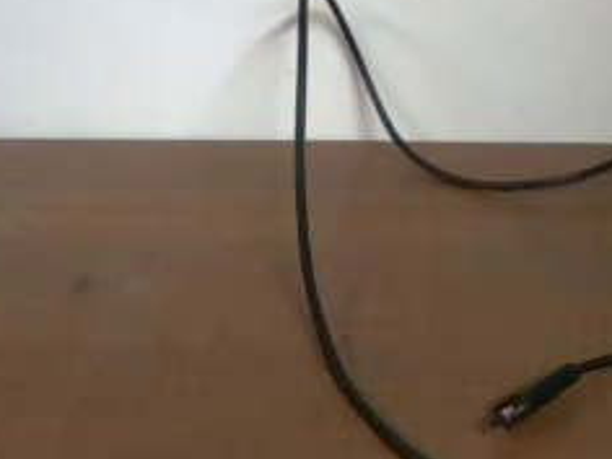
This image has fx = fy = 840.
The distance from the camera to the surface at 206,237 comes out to 50.9cm.
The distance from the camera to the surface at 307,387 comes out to 38.2cm.
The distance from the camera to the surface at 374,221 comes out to 51.5cm.
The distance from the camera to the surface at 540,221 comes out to 50.5cm.
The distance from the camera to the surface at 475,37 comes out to 58.4cm.
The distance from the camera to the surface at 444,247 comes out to 48.3cm.
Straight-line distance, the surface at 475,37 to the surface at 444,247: 18.1cm.
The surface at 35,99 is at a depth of 64.7cm.
